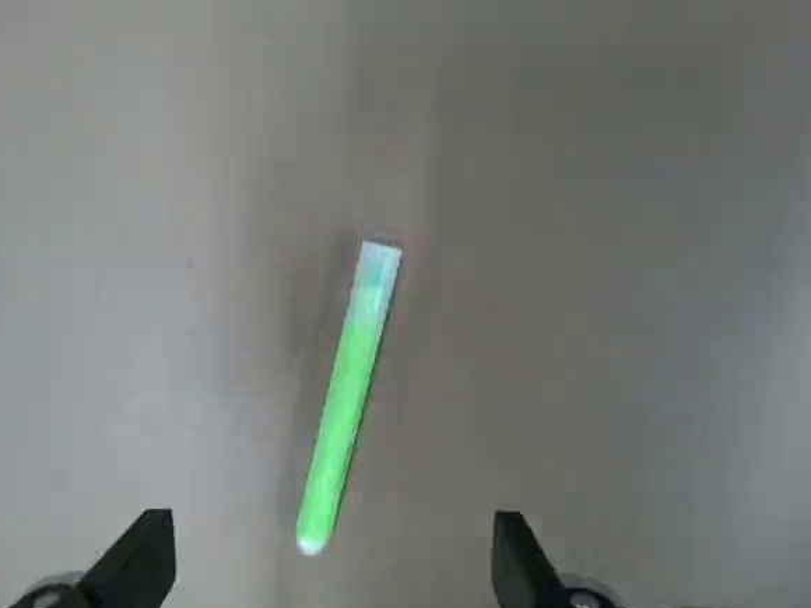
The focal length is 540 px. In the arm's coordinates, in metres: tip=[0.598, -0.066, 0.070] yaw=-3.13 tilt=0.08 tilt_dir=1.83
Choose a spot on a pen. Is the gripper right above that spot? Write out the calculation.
Pen: at (344, 397)
Spot straight below the gripper: (345, 436)
Error right in the picture ≈ 0.000 m
Error up in the picture ≈ 0.017 m
Picture right, in the arm's axes = (cos(yaw), sin(yaw)) = (cos(-3.13), sin(-3.13)) = (-1.000, -0.012)
Picture up, in the arm's axes = (-sin(yaw), cos(yaw)) = (0.012, -1.000)
Move = error right × picture right + error up × picture up = 0.000 × (-1.000, -0.012) + 0.017 × (0.012, -1.000) = (0.000, -0.017) m
Target = tip + move = (0.598, -0.066) + (0.000, -0.017) = (0.598, -0.083) m
Distance to move = √(0.000² + (-0.017)²) = 0.017 m
Lined up (within 0.02 m)? 0.017 < 0.02, so yes
